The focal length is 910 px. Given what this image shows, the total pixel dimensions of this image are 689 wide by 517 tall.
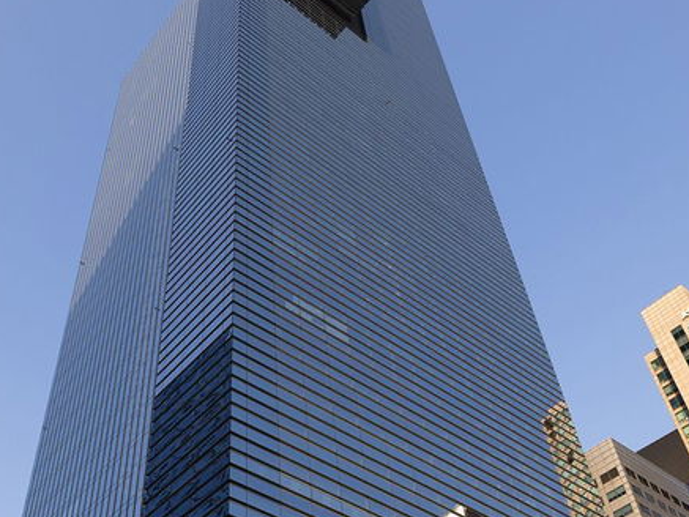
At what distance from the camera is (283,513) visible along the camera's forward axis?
7030 centimetres

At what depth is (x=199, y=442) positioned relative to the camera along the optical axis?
75.1 m

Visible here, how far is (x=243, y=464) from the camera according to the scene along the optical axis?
7086 cm

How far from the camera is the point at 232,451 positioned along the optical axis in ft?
233

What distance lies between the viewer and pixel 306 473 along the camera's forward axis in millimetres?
75236

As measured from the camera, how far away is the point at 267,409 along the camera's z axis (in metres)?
76.6

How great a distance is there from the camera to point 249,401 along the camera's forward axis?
7594 centimetres

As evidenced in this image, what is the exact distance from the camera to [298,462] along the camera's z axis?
75.4 m
